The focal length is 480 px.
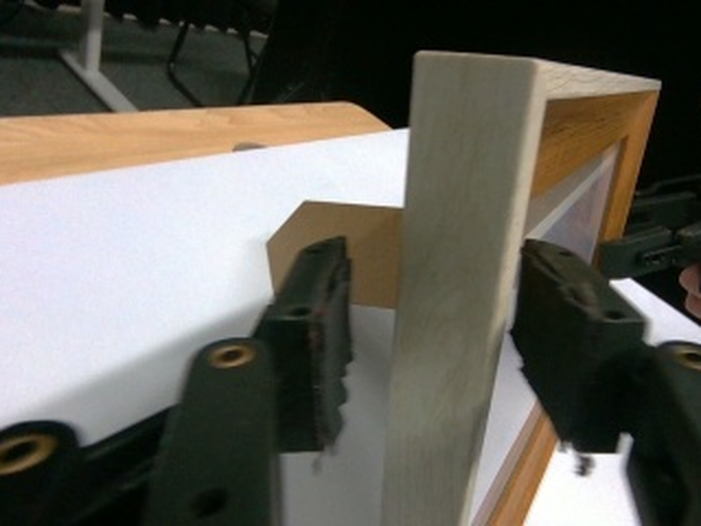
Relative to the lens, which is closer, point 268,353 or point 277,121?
point 268,353

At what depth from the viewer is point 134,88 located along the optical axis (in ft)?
5.752

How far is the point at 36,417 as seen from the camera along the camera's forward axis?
0.190 meters

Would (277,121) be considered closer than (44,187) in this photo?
No

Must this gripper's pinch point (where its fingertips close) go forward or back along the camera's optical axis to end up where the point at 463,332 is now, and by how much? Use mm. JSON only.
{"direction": "back", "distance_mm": 30}

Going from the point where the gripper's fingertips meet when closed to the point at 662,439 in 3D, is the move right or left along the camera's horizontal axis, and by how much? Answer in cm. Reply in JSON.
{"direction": "right", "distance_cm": 2.3}

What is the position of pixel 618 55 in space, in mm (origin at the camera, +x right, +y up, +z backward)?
(581, 449, -978)

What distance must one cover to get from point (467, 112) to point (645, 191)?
0.981 feet

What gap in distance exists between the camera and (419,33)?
1292 mm

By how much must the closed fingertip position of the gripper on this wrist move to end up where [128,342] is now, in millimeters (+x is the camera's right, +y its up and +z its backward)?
(-121, -29, -116)

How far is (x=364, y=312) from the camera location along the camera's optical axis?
30.4 centimetres

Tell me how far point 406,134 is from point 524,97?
1.766 ft

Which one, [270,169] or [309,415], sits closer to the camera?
[309,415]

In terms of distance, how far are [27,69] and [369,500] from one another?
6.078ft

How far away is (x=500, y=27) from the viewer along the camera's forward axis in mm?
1139

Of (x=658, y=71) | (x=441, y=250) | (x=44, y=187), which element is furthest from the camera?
(x=658, y=71)

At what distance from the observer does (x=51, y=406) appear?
195 millimetres

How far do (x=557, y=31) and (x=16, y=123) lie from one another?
3.570 ft

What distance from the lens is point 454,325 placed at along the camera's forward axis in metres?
0.083

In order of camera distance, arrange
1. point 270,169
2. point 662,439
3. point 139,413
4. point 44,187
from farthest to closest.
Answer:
point 270,169 > point 44,187 > point 139,413 > point 662,439

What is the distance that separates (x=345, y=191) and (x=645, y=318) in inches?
14.12

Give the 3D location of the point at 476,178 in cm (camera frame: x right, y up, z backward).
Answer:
(2.0, 1.4, -7.5)

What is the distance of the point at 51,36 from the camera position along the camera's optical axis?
1807 millimetres

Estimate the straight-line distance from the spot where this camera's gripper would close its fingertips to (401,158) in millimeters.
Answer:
431

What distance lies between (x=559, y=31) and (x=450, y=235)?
1.195 m

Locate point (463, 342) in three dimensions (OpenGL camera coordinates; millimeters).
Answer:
(20, -14, -83)

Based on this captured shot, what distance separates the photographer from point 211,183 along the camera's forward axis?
35.1 cm
